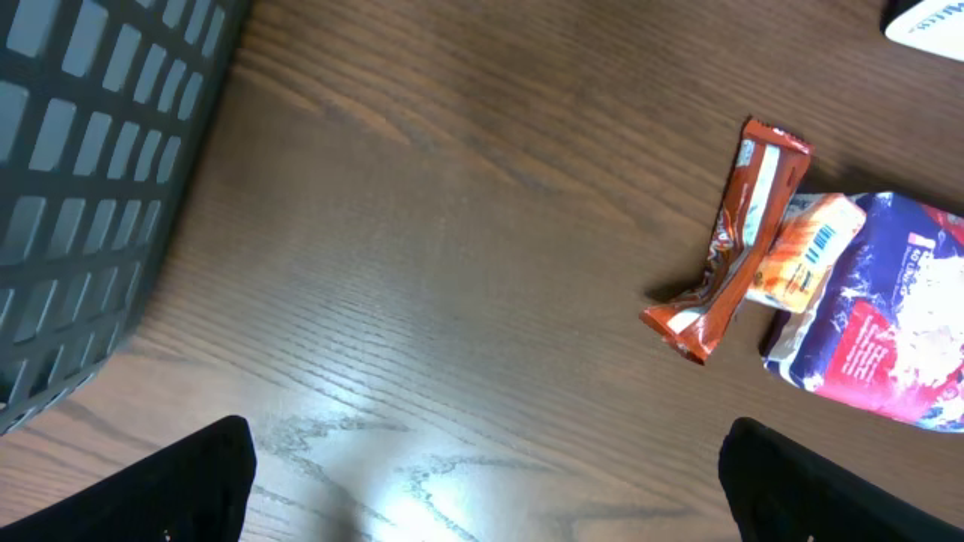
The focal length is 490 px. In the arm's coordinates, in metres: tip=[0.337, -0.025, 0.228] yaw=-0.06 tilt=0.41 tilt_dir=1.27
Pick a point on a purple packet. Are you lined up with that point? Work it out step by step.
Purple packet: pixel (868, 351)
Spot straight below the gripper: (448, 299)
Offset right in the picture ≈ 0.257 m
Offset up in the picture ≈ -0.025 m
Picture right, in the arm's axes = (cos(yaw), sin(yaw)) = (cos(-0.06), sin(-0.06)) = (0.998, -0.060)
Picture up, in the arm's axes = (-sin(yaw), cos(yaw)) = (0.060, 0.998)
Move = offset right · picture right + offset up · picture up = 0.257 · (0.998, -0.060) + (-0.025) · (0.060, 0.998) = (0.255, -0.040) m
Goal = tip + move = (0.337, -0.025) + (0.255, -0.040) = (0.592, -0.065) m
Length of the move = √(0.255² + (-0.040)²) = 0.258 m
Lined up (within 0.02 m)? 0.258 ≥ 0.02, so no
